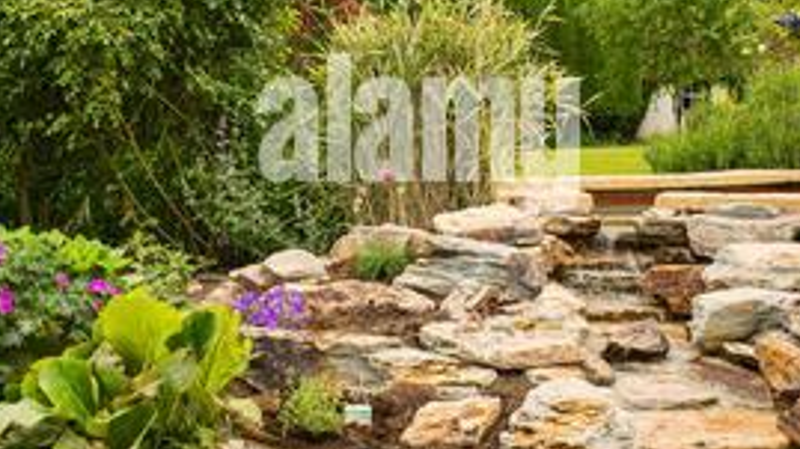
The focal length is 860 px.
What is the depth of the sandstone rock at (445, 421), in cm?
238.1
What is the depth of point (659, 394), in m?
2.82
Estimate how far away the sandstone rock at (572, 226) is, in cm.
453.9
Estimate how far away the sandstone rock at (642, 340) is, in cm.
323.0
